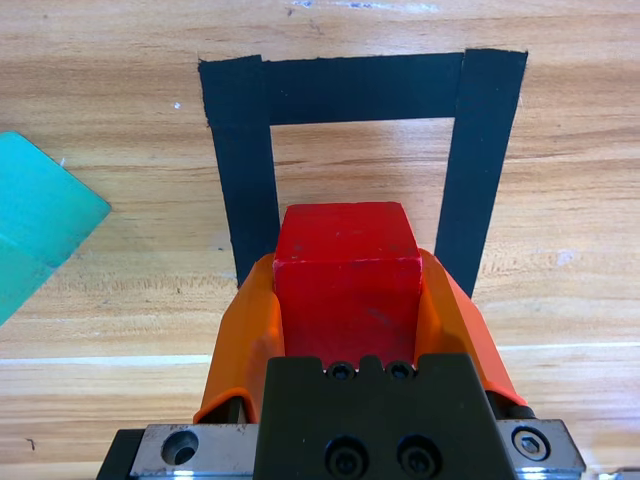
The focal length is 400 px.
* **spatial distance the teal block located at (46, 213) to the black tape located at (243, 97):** 7.2 centimetres.
